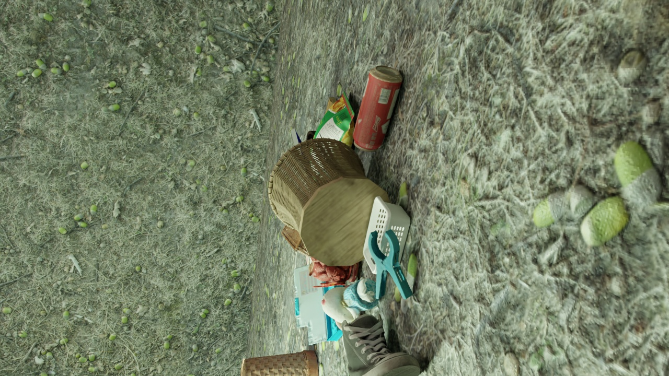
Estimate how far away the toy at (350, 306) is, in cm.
100.3
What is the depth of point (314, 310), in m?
1.224
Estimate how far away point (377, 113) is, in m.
0.943
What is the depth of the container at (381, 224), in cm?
88.8
